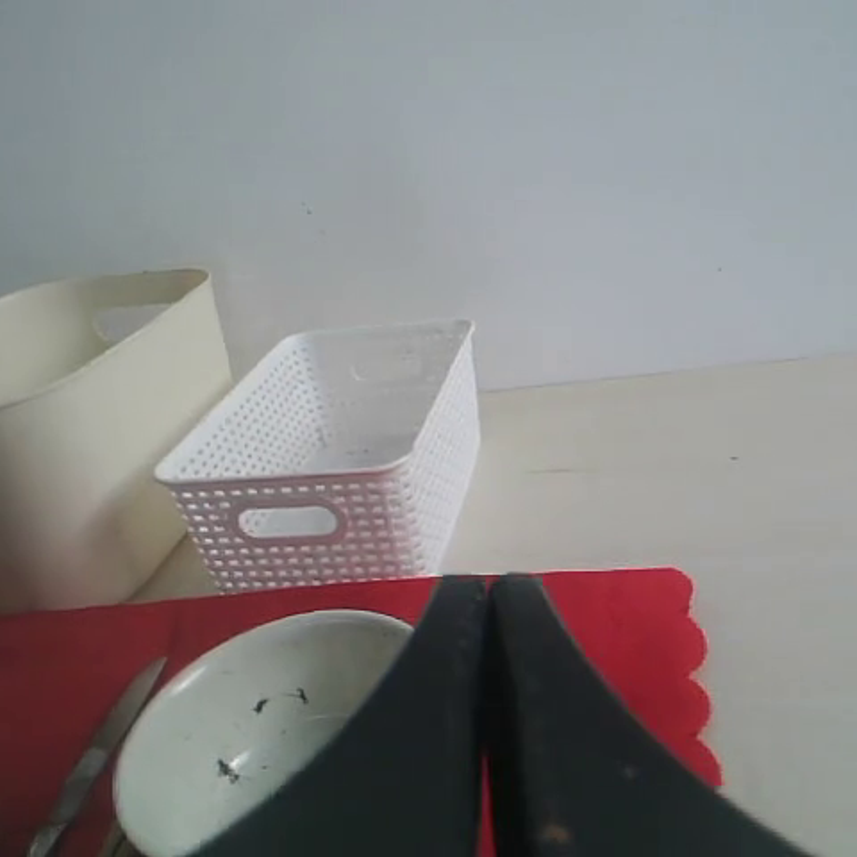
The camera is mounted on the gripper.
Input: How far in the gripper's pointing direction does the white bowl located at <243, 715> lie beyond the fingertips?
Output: I'd say 22.2 cm.
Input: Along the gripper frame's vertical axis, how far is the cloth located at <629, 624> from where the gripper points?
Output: Move 17.8 cm down.
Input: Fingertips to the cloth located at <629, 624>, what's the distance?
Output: Something like 32.1 cm.
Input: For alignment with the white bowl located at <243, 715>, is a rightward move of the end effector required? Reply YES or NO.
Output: NO.
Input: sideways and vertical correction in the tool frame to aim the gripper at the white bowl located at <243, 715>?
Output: Shift 10.6 cm left and 19.9 cm down.
